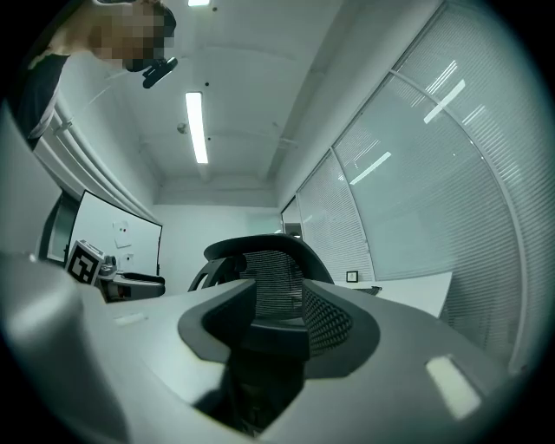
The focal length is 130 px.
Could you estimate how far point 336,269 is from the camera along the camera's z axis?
4.578 feet

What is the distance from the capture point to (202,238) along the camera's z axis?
2.583m

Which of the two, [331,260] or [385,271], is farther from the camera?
[331,260]

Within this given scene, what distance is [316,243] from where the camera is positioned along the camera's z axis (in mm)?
1814

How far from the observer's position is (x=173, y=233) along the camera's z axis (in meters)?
2.445

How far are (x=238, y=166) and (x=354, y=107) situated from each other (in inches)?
102.32

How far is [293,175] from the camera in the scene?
97.32 inches

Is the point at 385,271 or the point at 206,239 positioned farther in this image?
the point at 206,239

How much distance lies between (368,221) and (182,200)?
354.1cm

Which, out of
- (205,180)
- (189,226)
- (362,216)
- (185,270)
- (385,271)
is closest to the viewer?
(385,271)

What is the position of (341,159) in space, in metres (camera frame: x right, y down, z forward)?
(0.729, -0.672, 1.347)

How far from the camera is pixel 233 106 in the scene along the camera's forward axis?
65.26 inches

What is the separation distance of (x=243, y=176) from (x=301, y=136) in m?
1.826

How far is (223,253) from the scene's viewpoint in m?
0.274

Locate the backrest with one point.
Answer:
[264, 264]

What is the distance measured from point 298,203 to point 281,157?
4.439ft

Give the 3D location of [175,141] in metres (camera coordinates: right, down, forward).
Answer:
(-2.000, -1.503, 1.961)

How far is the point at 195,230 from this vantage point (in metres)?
2.600
